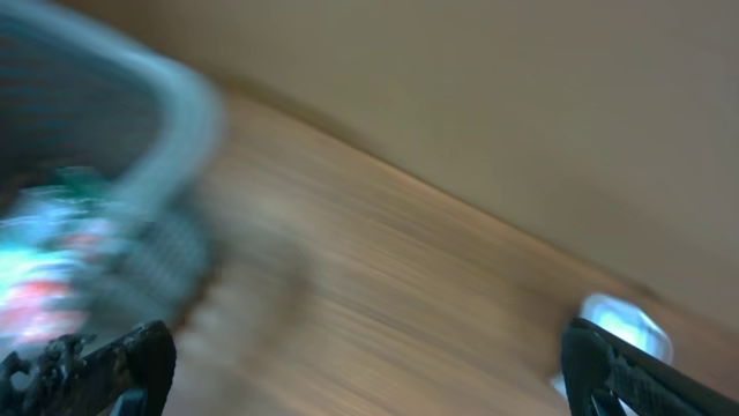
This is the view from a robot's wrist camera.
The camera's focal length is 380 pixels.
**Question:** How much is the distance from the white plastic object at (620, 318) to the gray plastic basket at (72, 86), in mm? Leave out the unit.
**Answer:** 674

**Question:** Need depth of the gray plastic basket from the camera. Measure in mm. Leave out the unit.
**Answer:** 357

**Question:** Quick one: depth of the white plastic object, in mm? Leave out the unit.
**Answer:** 479

